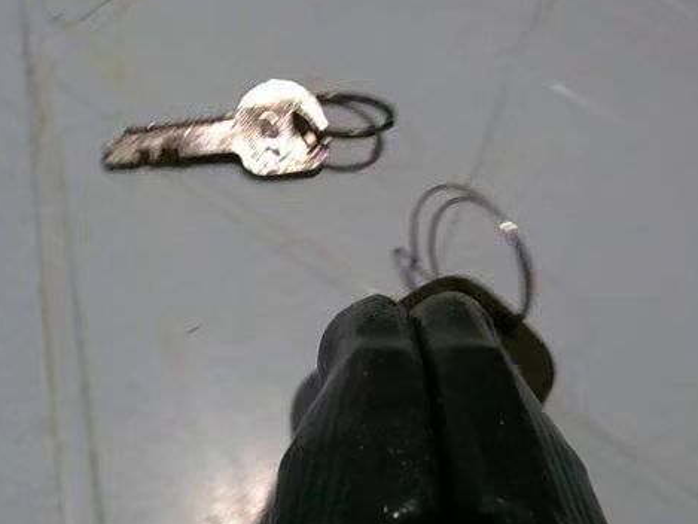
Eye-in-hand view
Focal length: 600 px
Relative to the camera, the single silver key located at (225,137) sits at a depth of 5.5 inches.
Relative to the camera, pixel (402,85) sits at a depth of 6.6 inches.
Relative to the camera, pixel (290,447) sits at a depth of 2.6 inches.
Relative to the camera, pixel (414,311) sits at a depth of 3.8 inches.
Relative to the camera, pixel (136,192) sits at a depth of 5.1 inches.
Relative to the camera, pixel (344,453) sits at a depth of 2.4 inches.
